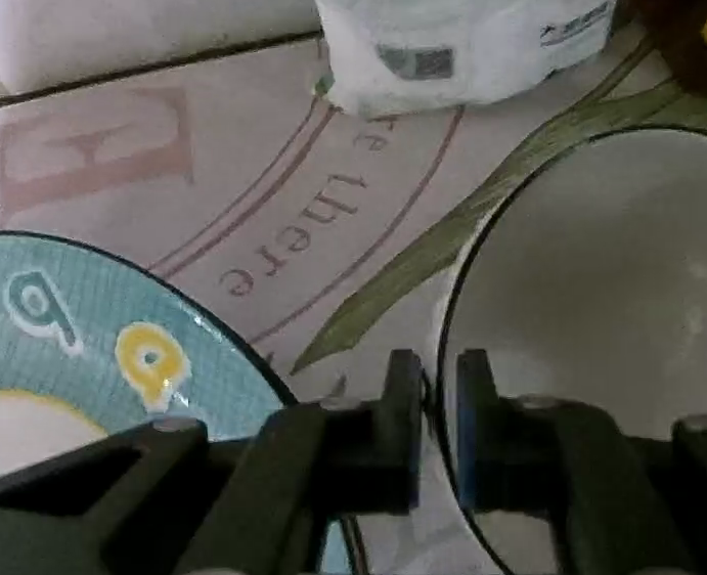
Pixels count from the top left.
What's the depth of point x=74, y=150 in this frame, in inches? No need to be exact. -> Estimated at 10 inches.
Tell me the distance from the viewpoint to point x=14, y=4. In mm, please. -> 216 millimetres from the camera.
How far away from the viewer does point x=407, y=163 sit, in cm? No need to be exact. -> The camera is 24 centimetres from point x=407, y=163.
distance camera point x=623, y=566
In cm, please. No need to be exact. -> The camera is 6 centimetres from point x=623, y=566.
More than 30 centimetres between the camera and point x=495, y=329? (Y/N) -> N.
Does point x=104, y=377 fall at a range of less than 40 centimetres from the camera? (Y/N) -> Y.
